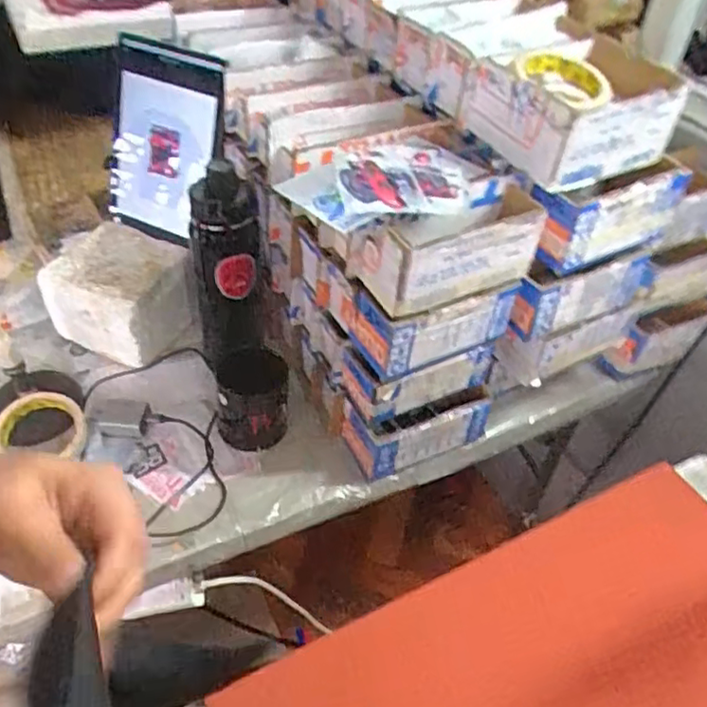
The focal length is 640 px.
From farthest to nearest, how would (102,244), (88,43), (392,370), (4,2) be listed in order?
1. (4,2)
2. (88,43)
3. (102,244)
4. (392,370)

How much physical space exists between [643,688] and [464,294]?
1.124ft

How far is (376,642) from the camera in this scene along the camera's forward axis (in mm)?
475

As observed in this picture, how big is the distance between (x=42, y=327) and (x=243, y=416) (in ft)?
1.126

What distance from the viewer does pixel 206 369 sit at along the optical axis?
84.7cm

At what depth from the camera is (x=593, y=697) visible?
46.7cm

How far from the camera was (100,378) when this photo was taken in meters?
0.838

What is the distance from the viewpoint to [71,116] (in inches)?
53.25

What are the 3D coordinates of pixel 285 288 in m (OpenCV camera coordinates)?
(-0.087, -0.083, 0.826)

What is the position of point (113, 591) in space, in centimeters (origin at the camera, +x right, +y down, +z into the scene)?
(-10.9, 10.8, 29.2)

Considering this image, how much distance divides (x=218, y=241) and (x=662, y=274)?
20.87 inches

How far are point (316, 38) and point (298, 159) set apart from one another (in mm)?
271

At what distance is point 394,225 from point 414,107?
8.88 inches

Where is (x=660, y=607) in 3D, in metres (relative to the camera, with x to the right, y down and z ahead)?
(0.243, 0.201, 0.503)

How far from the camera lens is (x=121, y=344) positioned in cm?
82.7

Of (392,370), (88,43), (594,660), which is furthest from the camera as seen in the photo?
(88,43)

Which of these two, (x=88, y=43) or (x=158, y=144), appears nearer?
(x=158, y=144)

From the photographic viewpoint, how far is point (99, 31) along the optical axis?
1283 mm

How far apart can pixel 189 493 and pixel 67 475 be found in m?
0.416

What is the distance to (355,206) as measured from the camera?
21.45 inches

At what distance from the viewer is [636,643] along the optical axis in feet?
1.600

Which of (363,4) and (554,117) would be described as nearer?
(554,117)

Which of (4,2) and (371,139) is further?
(4,2)
